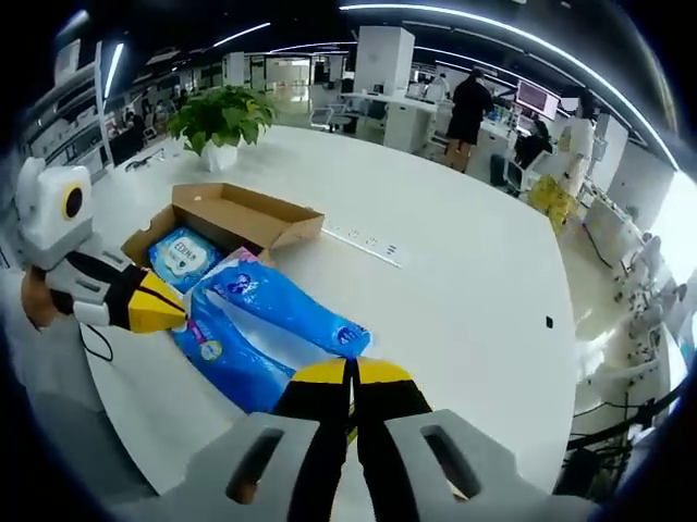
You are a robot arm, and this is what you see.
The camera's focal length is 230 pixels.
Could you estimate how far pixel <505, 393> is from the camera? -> 24.2 cm.
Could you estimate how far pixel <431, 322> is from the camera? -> 33.3 cm.
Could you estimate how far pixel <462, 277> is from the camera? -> 40.3 cm.
